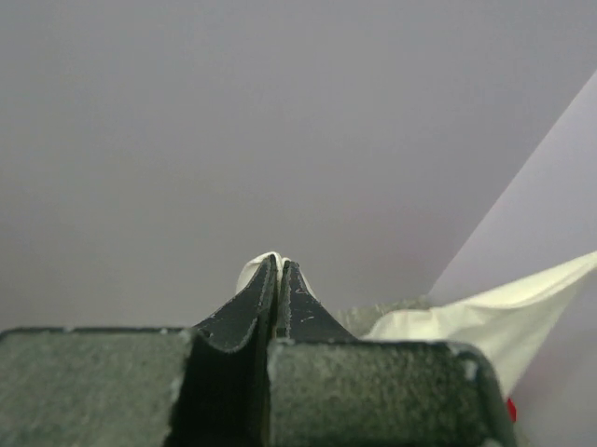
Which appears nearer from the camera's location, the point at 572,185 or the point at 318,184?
the point at 318,184

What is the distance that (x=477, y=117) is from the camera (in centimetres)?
65.5

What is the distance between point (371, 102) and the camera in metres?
0.549

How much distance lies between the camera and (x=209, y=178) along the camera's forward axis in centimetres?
53.2

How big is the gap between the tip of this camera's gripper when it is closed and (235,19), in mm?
363

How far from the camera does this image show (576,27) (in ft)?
1.950

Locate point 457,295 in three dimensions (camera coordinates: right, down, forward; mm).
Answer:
(428, 187, 970)

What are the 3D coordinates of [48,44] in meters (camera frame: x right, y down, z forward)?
(-0.248, -0.181, 0.360)

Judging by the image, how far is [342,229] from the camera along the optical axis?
725mm

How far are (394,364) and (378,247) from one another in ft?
2.613

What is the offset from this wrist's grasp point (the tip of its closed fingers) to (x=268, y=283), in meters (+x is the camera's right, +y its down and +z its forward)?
(-0.003, 0.000, -0.036)

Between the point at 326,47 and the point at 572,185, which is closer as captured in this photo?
the point at 326,47

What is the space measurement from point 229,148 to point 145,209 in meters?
0.153

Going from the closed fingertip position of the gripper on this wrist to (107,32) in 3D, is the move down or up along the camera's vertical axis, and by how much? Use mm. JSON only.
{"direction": "up", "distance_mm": 217}

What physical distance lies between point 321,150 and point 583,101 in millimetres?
545

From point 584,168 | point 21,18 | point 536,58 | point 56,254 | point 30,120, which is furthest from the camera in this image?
point 584,168

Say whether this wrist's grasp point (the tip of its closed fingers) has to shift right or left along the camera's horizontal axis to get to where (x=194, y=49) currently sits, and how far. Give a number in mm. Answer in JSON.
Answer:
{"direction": "left", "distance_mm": 111}

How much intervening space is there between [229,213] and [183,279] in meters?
0.162

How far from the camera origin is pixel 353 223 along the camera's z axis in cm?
72.3

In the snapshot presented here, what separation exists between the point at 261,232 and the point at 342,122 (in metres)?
0.233

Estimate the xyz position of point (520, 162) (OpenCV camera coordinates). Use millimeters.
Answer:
(495, -140, 799)

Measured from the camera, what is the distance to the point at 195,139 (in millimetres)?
485

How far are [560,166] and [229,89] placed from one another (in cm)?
68.7

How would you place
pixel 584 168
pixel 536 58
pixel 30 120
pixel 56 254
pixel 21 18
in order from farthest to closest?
pixel 584 168 → pixel 536 58 → pixel 56 254 → pixel 30 120 → pixel 21 18

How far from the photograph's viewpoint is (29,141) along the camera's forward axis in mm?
411

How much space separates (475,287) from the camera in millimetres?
922
